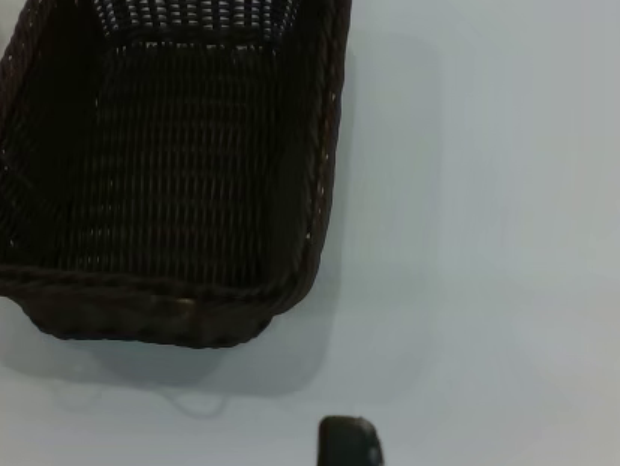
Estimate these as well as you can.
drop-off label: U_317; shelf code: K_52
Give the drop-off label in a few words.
The label is U_317.
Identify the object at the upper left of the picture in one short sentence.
It is an empty, dark woven basket.
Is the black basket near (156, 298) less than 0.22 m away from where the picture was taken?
no
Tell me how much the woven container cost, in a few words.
Can't tell from the photo.
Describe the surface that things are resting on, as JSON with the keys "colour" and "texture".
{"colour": "white", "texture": "smooth"}
